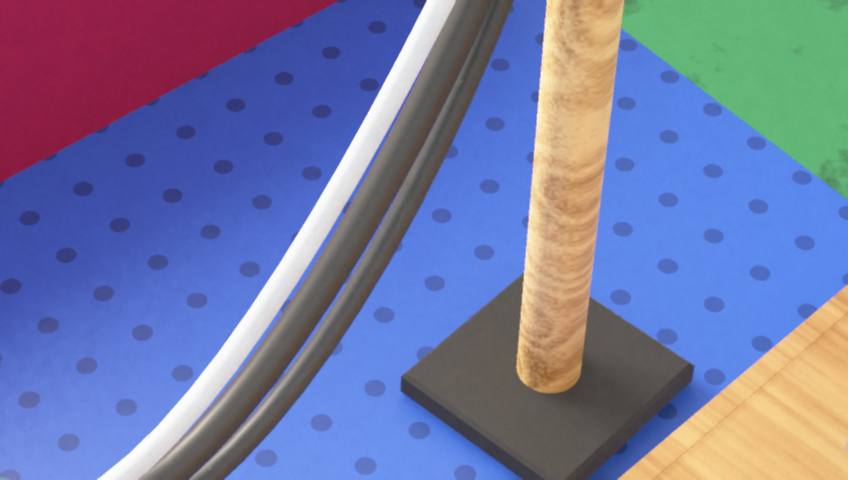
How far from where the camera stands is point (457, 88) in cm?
82.7

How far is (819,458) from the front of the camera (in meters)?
0.760

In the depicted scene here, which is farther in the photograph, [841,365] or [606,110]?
[606,110]

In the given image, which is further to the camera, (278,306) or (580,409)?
(580,409)

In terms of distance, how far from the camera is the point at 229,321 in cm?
107.1

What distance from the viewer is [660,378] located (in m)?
1.034

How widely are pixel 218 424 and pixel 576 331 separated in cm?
23.5

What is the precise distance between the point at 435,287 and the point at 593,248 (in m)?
0.140

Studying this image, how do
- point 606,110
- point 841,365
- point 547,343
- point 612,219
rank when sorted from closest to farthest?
point 841,365, point 606,110, point 547,343, point 612,219

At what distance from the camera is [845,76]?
7.637 feet

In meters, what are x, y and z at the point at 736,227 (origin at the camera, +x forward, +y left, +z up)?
(1.120, -0.156, 0.006)

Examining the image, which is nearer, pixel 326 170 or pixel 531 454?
pixel 531 454

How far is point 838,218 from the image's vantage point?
112.6 centimetres

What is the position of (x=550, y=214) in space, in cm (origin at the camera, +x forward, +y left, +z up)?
(94.1, -5.3, 1.1)

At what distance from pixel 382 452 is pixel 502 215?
160 millimetres

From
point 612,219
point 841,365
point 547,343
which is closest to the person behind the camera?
point 841,365

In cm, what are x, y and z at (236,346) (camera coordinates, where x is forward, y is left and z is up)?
(79.8, 6.7, -3.8)

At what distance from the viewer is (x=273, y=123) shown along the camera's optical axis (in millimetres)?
1162

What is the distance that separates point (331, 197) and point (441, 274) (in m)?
0.303

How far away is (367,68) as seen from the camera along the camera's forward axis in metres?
1.192

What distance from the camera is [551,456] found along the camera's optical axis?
3.289 feet

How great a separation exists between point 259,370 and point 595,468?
9.54 inches

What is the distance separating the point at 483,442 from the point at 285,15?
0.301 meters
